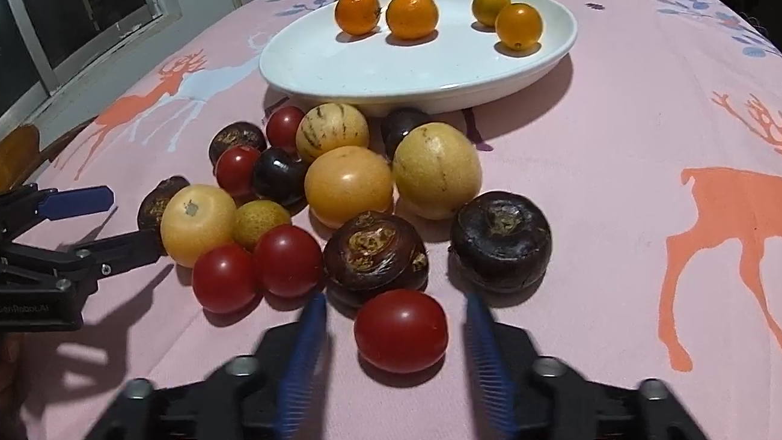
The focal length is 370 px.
- Starting a slow downward pan at the top of the picture, which would a viewer see before the other: the red tomato at (400, 329) or the darker orange fruit at (357, 8)?
- The darker orange fruit.
- Does reaching the red tomato at (400, 329) with the camera take a longer move than reaching the darker orange fruit at (357, 8)?
- No.
